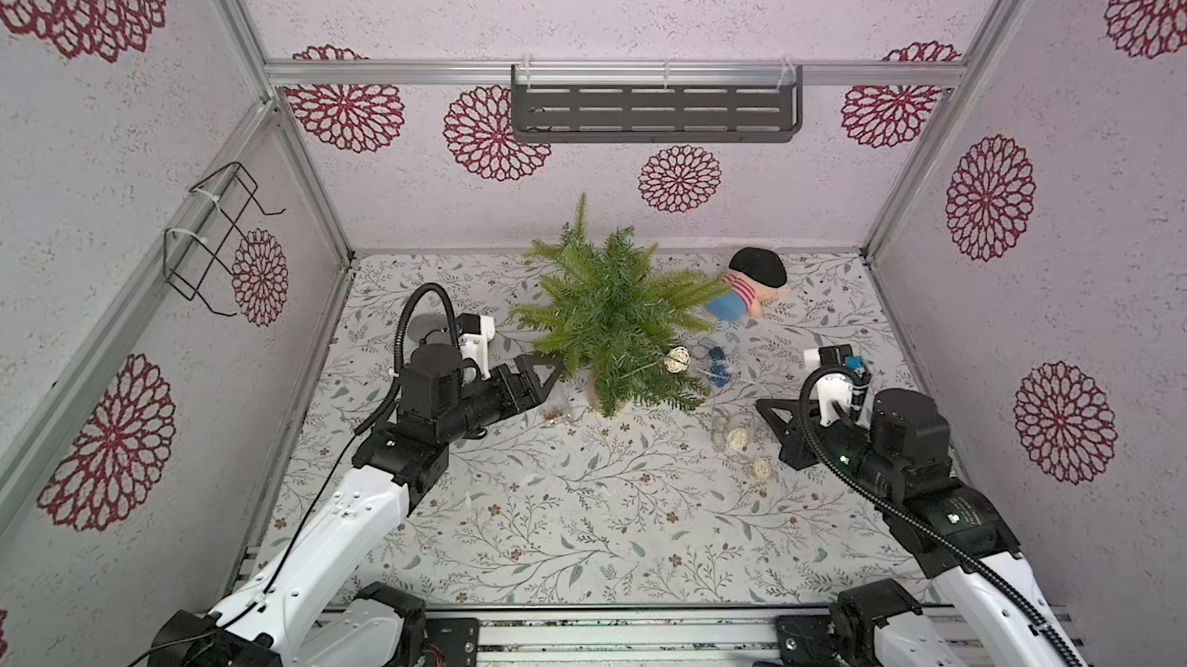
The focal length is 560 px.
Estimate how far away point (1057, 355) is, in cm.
80.5
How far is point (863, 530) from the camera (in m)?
0.860
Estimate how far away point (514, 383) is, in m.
0.695
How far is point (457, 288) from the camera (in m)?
1.179
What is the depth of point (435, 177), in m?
1.130
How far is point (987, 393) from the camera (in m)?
0.947
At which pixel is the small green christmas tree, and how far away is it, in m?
(612, 315), 0.769 m
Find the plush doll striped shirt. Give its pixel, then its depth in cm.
(755, 276), 109.1 cm
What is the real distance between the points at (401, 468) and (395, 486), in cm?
2.6
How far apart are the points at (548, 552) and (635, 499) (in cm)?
15.7
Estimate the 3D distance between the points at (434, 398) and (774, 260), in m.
0.760
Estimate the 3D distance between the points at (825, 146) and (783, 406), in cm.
62.8
